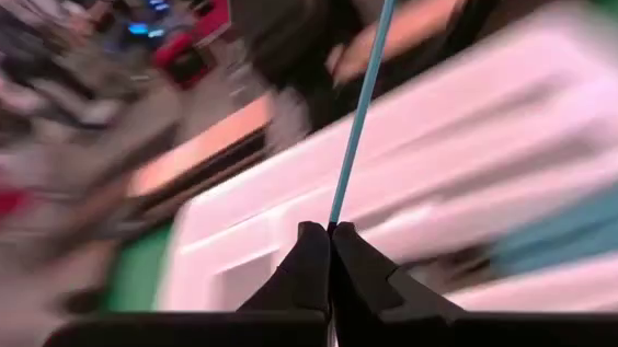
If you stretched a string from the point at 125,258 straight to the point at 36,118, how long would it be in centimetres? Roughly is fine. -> 407cm
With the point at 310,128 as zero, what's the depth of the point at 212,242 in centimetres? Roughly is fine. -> -6cm
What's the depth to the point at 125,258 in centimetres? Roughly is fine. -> 49cm
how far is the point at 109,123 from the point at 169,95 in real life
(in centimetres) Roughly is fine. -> 101cm
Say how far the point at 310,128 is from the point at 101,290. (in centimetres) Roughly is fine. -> 34cm
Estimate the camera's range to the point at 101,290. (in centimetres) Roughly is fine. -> 44cm
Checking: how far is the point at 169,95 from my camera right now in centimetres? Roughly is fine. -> 339cm
